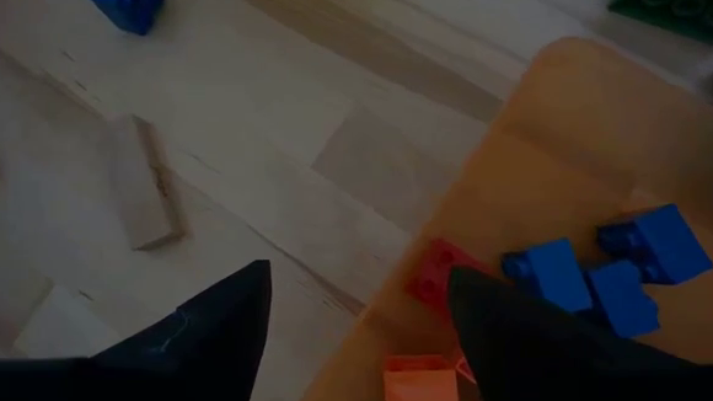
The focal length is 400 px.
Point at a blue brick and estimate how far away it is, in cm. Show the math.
Position in the image: (652, 240)
Edges: (642, 214), (665, 283)
Span in pixels = sqrt((665 - 642)**2 + (283 - 214)**2) = 73 px
Actual span ~ 3.2 cm
Depth = focal length * actual span / span in pixels = 400 * 3.2 / 73 = 17.5 cm
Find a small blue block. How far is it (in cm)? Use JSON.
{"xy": [542, 268], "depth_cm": 17.8}
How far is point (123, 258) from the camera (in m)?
0.23
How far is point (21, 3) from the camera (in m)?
0.26
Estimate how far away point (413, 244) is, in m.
0.22
